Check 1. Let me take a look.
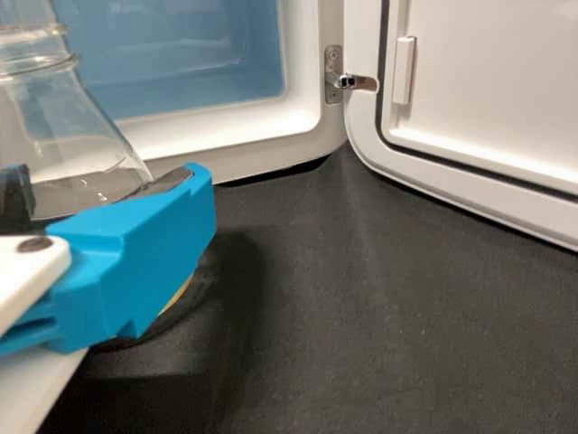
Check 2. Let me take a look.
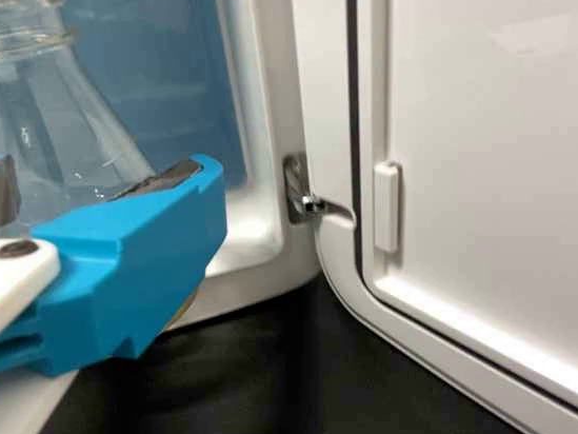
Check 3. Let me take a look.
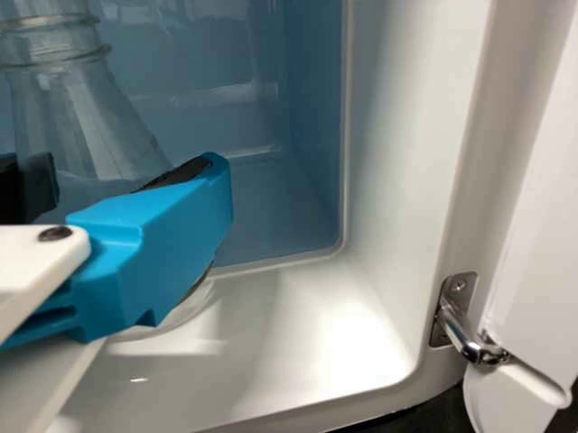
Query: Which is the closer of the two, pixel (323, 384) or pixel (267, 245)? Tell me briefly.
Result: Closer: pixel (323, 384)
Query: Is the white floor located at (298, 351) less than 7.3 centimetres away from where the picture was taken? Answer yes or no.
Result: No.
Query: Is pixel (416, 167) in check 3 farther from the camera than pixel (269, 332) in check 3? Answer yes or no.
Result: No.
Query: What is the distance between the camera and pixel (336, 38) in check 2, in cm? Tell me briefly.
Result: The depth is 15.5 centimetres.
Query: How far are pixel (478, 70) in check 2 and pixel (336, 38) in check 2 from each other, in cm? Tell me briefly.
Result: They're about 5.0 centimetres apart.
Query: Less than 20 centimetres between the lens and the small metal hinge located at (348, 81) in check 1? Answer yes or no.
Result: No.
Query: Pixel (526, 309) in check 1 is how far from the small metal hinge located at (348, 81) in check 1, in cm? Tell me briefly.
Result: Looks like 16.4 centimetres.
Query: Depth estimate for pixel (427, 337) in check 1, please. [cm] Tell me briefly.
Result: It's 16.1 centimetres away.
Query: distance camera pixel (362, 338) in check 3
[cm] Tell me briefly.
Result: That's 15.6 centimetres.
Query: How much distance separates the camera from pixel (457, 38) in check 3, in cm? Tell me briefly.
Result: Pixel (457, 38) in check 3 sits about 9.4 centimetres away.
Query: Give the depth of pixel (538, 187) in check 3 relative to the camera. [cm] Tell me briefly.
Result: About 9.6 centimetres from the camera.
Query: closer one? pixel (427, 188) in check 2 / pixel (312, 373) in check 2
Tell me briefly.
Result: It's pixel (427, 188) in check 2.
